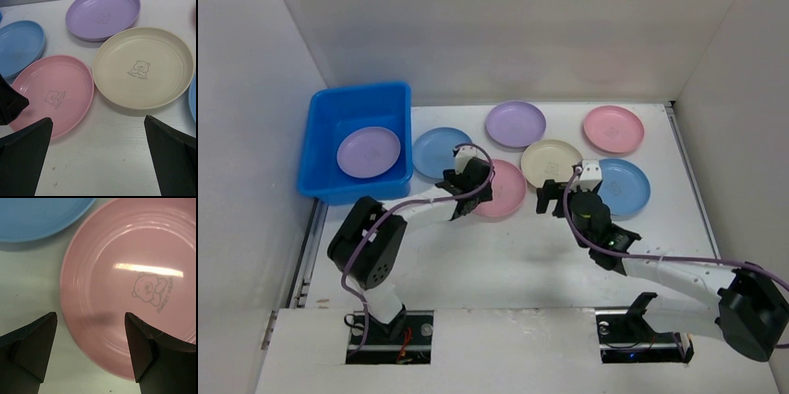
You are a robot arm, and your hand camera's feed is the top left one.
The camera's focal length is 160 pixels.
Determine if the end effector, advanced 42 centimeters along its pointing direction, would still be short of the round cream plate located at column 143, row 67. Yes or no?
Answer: No
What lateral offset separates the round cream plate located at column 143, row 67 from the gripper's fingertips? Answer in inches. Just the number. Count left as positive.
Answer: -3.6
